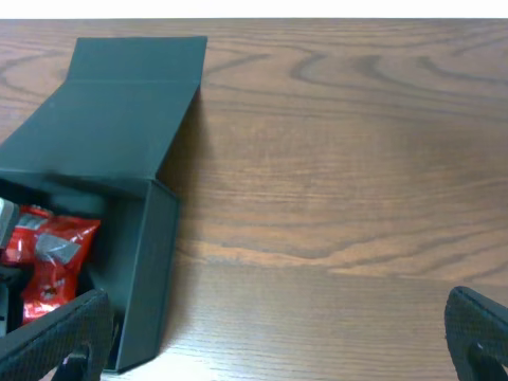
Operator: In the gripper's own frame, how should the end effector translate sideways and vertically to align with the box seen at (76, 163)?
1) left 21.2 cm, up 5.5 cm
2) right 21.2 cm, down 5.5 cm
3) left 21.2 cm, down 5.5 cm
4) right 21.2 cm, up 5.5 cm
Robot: 3
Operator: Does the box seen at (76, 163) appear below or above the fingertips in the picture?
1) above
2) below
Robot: 1
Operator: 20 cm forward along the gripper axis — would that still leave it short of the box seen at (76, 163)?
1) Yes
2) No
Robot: 1
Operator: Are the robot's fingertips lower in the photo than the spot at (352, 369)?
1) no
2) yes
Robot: 1
